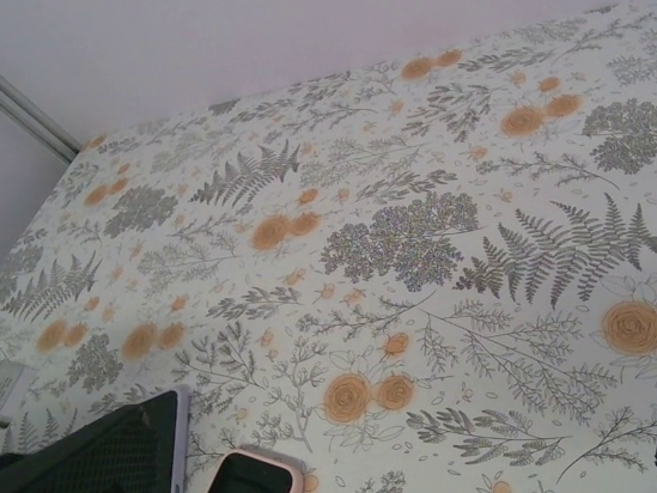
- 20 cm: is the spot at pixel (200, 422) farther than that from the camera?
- yes
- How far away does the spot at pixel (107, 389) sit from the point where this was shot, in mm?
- around 534 mm
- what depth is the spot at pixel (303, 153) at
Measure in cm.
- around 62 cm
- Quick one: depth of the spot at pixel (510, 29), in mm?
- around 573 mm
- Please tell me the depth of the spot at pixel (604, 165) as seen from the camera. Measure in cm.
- around 40 cm
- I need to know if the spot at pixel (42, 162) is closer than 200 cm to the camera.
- yes
